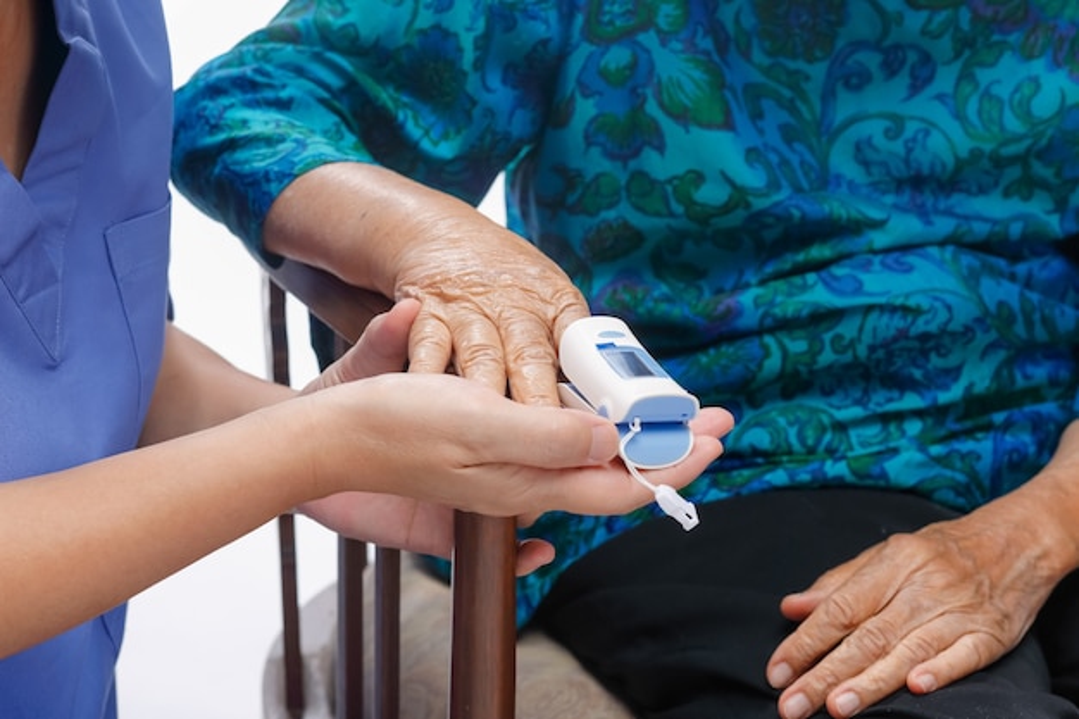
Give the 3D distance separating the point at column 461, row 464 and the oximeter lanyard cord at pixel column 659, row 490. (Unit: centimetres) The distance is about 6.8 cm.
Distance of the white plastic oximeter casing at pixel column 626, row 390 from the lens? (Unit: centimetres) Roughly 71.1 cm from the viewpoint.
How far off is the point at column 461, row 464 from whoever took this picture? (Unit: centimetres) It's 68.4 cm away.
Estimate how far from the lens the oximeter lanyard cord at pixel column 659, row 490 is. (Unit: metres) Estimated at 0.705 m.
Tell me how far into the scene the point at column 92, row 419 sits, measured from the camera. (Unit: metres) Maybe 0.766 m.
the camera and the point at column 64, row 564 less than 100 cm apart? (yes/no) yes
